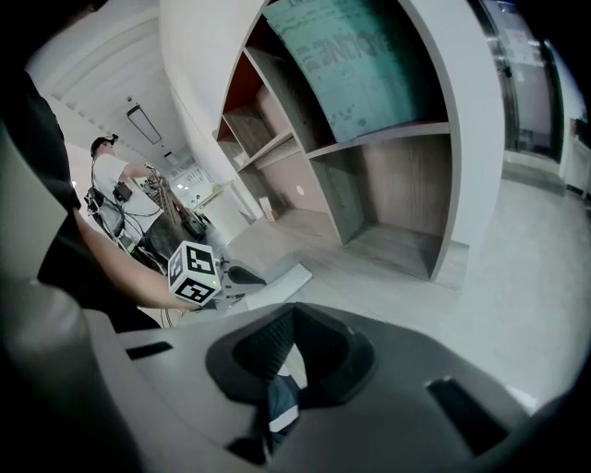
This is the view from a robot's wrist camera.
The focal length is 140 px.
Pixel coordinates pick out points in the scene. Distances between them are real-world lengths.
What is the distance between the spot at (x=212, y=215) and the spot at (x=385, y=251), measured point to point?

Approx. 137.1 centimeters.

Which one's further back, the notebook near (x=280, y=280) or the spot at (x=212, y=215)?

The spot at (x=212, y=215).

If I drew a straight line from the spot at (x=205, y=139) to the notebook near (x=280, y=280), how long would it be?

Approx. 176.0 centimeters.

